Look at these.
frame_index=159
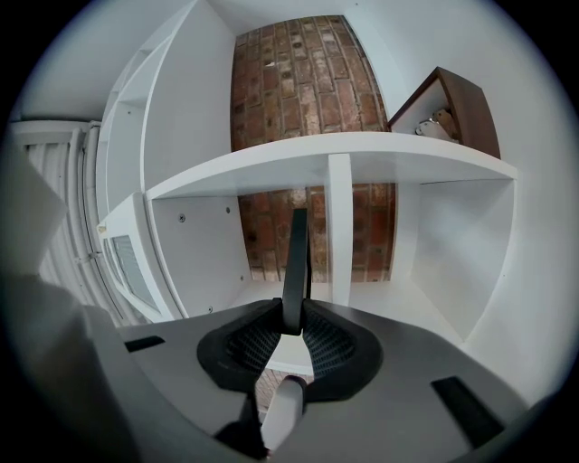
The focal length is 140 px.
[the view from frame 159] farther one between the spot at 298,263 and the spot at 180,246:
the spot at 180,246
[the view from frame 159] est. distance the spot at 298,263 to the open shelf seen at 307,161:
85 mm
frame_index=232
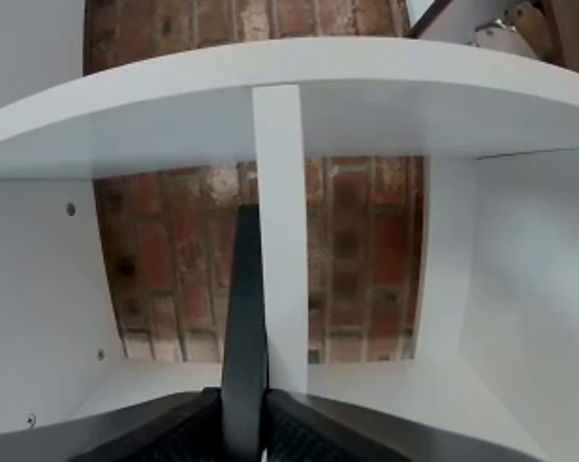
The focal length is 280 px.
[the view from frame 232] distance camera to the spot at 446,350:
351 mm
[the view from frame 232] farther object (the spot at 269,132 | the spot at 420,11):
the spot at 420,11
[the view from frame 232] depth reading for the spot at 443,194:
324 mm
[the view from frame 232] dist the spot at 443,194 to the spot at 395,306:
195 mm
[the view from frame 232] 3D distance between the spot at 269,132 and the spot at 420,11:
344 mm
